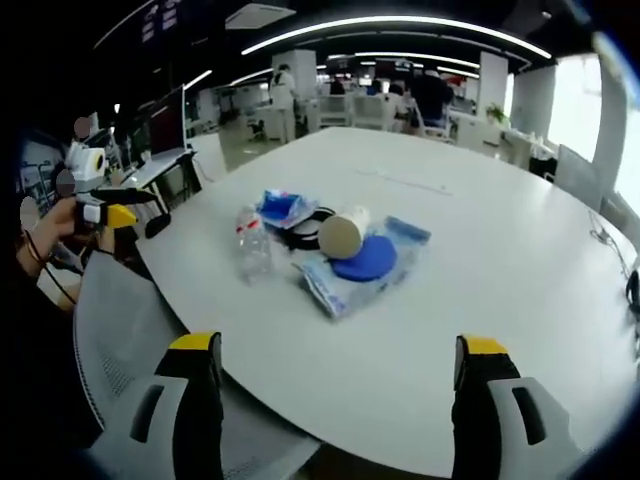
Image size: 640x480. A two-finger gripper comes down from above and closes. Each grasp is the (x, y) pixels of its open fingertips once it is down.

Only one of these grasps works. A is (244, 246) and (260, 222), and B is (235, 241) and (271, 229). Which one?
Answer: B

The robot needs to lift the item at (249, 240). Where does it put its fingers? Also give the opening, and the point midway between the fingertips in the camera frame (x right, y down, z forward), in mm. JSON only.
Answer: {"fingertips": [[235, 239], [271, 230]], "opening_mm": 72, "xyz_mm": [-145, -15, 366]}

